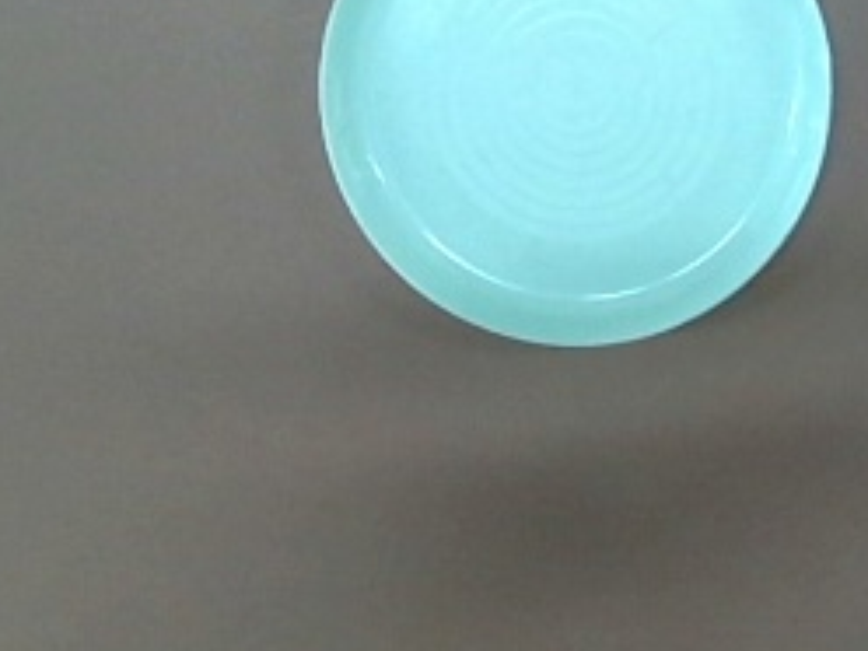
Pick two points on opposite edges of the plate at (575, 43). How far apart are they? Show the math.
Real size ≈ 18.5 cm
Edge pixels: (320, 89), (831, 89)
Size in pixels = 831 - 320 = 511 px
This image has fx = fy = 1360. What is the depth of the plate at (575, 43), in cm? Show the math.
Depth = focal length * real size / size in pixels = 1360 * 18.5 / 511 = 49.2 cm
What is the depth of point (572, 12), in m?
0.495
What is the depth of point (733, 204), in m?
0.505
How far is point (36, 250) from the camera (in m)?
0.518
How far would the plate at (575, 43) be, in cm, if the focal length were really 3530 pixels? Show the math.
Depth = focal length * real size / size in pixels = 3530 * 18.5 / 511 = 127.8 cm
